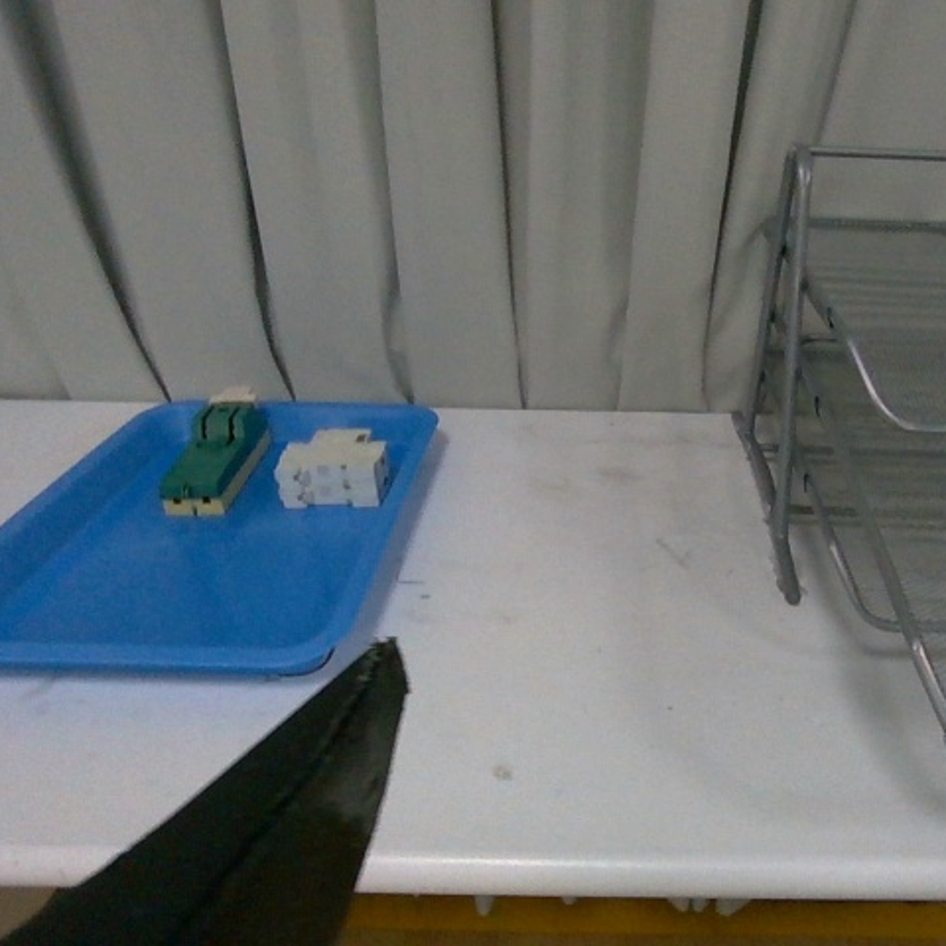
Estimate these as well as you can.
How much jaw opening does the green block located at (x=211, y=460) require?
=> 5.4 cm
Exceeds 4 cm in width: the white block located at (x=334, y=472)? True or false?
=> True
